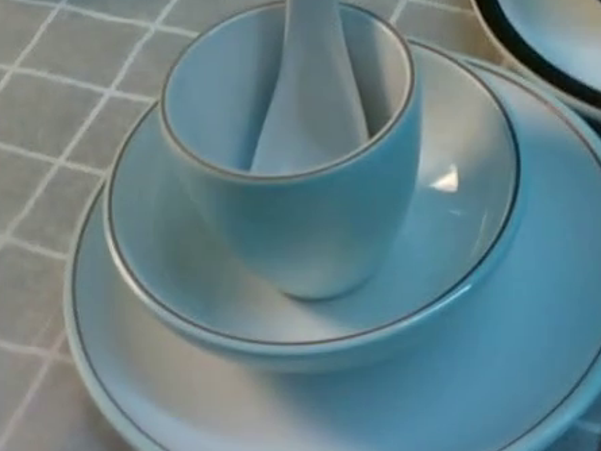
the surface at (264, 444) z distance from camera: 35.8 cm
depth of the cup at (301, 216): 33.0 cm
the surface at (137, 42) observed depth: 49.2 cm
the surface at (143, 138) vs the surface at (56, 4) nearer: the surface at (143, 138)
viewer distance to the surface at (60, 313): 41.4 cm
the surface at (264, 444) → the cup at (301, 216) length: 7.3 cm
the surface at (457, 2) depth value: 47.7 cm
